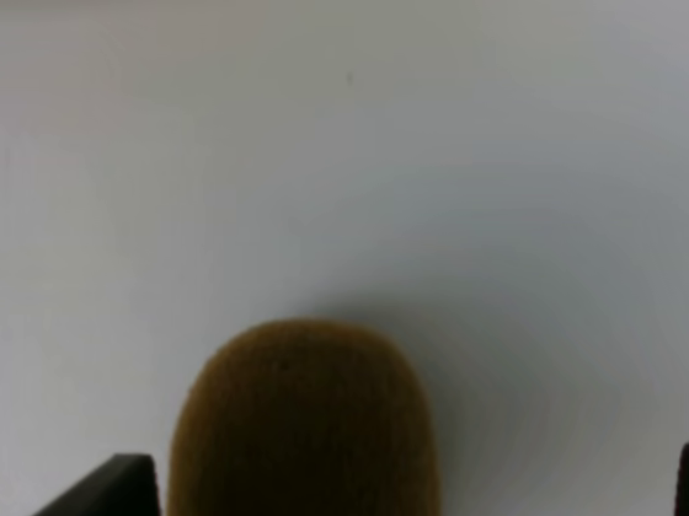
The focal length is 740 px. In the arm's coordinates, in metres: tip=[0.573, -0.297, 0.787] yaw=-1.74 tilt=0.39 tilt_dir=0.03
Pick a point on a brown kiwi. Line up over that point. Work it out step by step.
Brown kiwi: at (304, 488)
Going straight down, the gripper lands at: (426, 461)
Gap right in the image ≈ -0.021 m
Gap up in the image ≈ -0.003 m
Image right, in the arm's axes = (cos(yaw), sin(yaw)) = (cos(-1.74), sin(-1.74)) = (-0.168, -0.986)
Image up, in the arm's axes = (-sin(yaw), cos(yaw)) = (0.986, -0.168)
Move = gap right * image right + gap up * image up = -0.021 * (-0.168, -0.986) + (-0.003) * (0.986, -0.168) = (0.001, 0.021) m
New position = tip + move = (0.573, -0.297) + (0.001, 0.021) = (0.574, -0.276) m
Distance to move = sqrt(0.001^2 + 0.021^2) = 0.021 m
Lined up before the move (within 0.02 m)? 0.021 >= 0.02, so no
